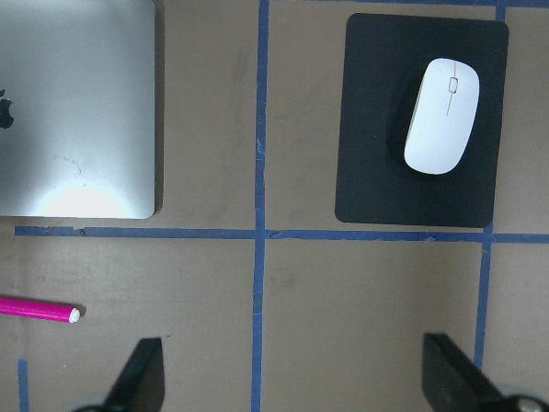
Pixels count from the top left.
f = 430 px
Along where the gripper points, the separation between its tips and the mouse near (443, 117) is 26.6 centimeters.
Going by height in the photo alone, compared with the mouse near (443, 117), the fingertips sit lower.
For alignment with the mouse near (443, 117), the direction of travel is right.
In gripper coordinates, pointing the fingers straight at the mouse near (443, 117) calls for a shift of 16.6 centimeters to the right and 10.1 centimeters up.
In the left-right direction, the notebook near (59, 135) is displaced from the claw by 21.0 centimeters to the left.
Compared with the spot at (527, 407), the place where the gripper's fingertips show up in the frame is higher.
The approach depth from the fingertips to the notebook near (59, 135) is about 27.3 centimeters.
